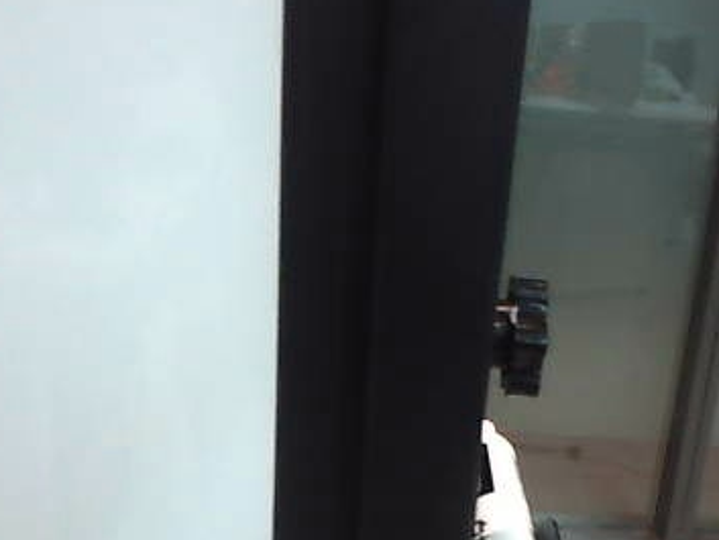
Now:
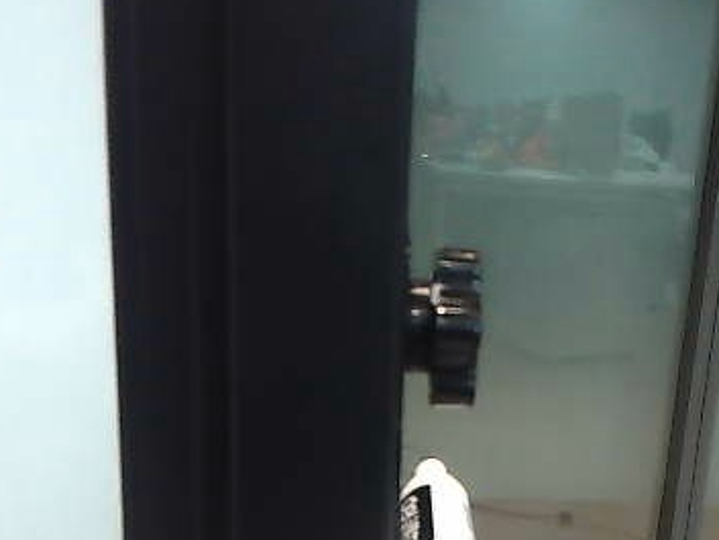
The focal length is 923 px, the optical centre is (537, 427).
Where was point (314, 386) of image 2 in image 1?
[425, 383]
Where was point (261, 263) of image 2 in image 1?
[393, 295]
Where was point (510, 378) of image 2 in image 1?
hidden
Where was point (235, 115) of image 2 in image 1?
[381, 191]
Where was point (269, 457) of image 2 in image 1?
[390, 433]
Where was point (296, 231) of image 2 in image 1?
[419, 273]
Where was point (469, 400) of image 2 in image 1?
[533, 392]
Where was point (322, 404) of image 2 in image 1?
[430, 396]
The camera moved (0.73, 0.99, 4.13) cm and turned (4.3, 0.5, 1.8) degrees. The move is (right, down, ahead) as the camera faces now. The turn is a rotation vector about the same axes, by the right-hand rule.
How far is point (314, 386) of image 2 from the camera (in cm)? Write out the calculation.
Match in image 1: (425, 383)
Lens distortion: small
Corrected for the turn = (425, 383) rotated by (-4.3, -0.5, -1.8) degrees = (417, 456)
Parallax in x = 417 - 314 = 103 px
Pixels from centre = 417 - 537 = -120 px
Depth = (focal length * move right - pixels from centre * move ahead) / parallax = (923 * 0.73 - (-120) * 4.13) / 103 = (673.79 - (-495.6)) / 103 = 1169.39 / 103 = 11.4 cm
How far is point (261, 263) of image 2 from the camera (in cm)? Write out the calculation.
Match in image 1: (393, 295)
Lens distortion: small
Corrected for the turn = (393, 295) rotated by (-4.3, -0.5, -1.8) degrees = (383, 370)
Parallax in x = 383 - 261 = 122 px
Pixels from centre = 383 - 537 = -154 px
Depth = (focal length * move right - pixels from centre * move ahead) / parallax = (923 * 0.73 - (-154) * 4.13) / 122 = (673.79 - (-636.02)) / 122 = 1309.81 / 122 = 10.7 cm
